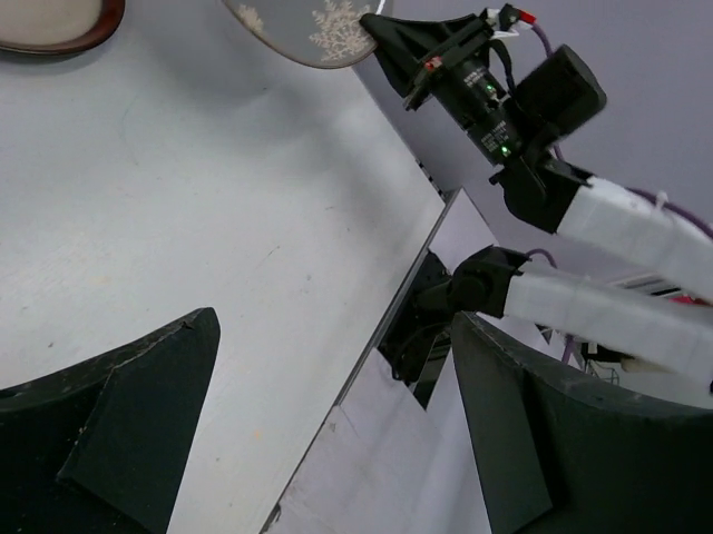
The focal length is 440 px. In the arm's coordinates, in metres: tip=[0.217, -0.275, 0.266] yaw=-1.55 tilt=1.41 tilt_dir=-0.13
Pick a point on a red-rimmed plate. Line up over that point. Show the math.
Red-rimmed plate: pixel (60, 27)
Where the gripper would land: (109, 408)
Error right in the image ≈ -0.115 m
Error up in the image ≈ 0.292 m
Image right, in the arm's axes = (cos(yaw), sin(yaw)) = (cos(-1.55), sin(-1.55)) = (0.021, -1.000)
Image up, in the arm's axes = (-sin(yaw), cos(yaw)) = (1.000, 0.021)
Move = error right · image right + error up · image up = -0.115 · (0.021, -1.000) + 0.292 · (1.000, 0.021) = (0.290, 0.121) m
Target = tip + move = (0.217, -0.275) + (0.290, 0.121) = (0.507, -0.154) m
Distance to move = √(0.290² + 0.121²) = 0.314 m
Lined up before moving (within 0.02 m)? 0.314 ≥ 0.02, so no
